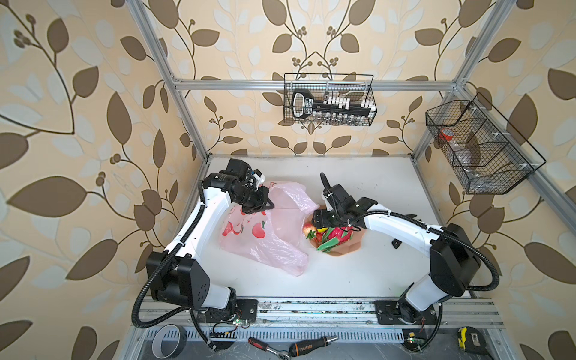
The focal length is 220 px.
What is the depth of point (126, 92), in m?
0.709
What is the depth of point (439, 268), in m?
0.454
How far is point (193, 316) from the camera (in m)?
0.740
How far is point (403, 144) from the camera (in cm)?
120.0
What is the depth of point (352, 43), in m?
0.821
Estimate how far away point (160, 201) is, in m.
0.895
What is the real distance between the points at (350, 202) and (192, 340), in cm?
67.3
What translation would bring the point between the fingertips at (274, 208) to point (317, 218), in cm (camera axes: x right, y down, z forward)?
15.2, 3.6, -0.1
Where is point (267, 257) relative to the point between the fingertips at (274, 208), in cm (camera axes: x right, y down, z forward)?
-2.2, 16.4, -2.9
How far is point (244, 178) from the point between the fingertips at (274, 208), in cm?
17.6
